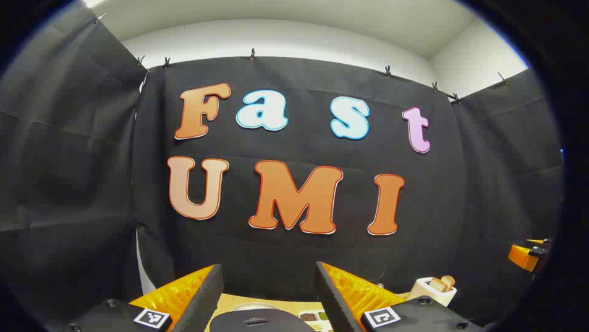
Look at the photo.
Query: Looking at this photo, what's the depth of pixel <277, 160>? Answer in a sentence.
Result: The depth is 0.814 m.
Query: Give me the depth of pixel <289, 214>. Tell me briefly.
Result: Looks like 0.761 m.
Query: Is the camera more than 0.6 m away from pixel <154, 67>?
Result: Yep.
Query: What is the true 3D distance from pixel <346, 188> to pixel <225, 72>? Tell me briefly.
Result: Roughly 0.892 m in a straight line.
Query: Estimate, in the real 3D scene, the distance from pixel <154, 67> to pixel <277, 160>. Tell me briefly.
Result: Around 1.075 m, point to point.
